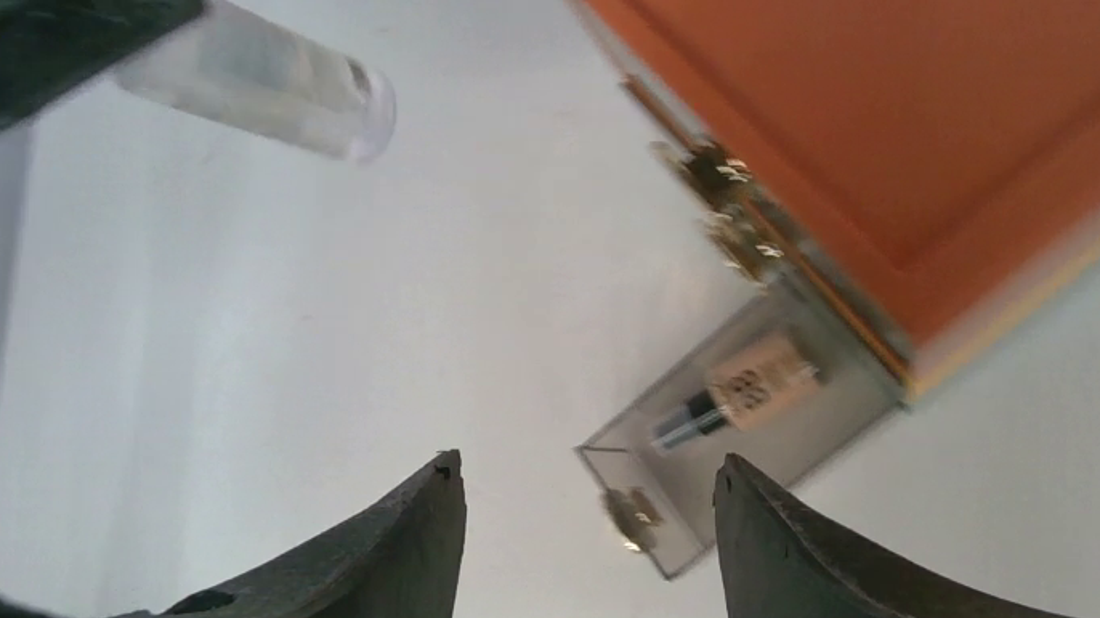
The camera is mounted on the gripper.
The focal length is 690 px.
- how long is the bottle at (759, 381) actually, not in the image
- Approximately 0.093 meters
